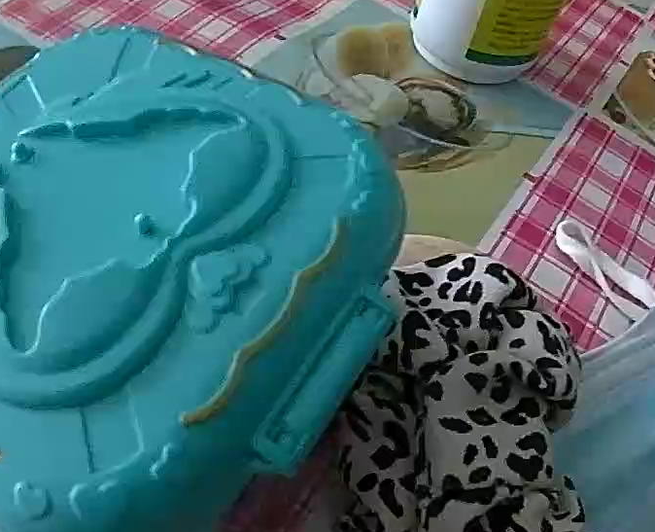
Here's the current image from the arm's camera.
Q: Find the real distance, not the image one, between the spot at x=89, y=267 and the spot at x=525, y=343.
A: ~88 millimetres
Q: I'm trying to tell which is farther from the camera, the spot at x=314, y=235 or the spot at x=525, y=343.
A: the spot at x=525, y=343
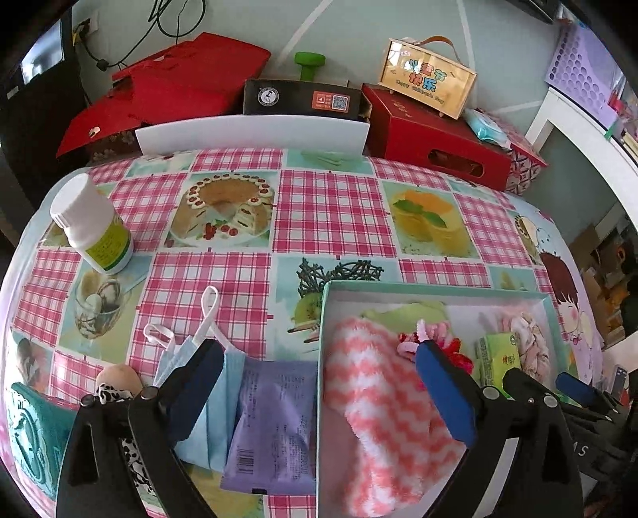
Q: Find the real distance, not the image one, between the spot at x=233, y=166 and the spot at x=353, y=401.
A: ~288 millimetres
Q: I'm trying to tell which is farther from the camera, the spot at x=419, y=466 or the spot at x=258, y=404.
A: the spot at x=258, y=404
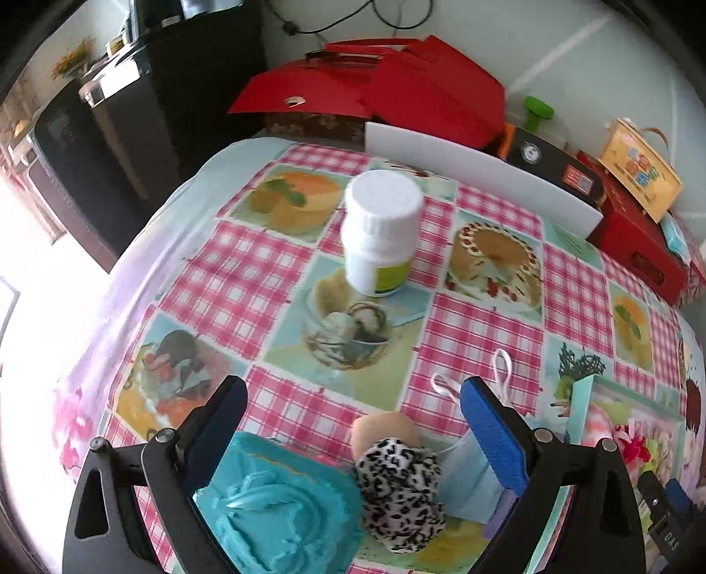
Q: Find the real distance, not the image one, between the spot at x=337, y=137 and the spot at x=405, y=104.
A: ~233 millimetres
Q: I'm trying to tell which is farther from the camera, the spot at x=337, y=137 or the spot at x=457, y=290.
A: the spot at x=337, y=137
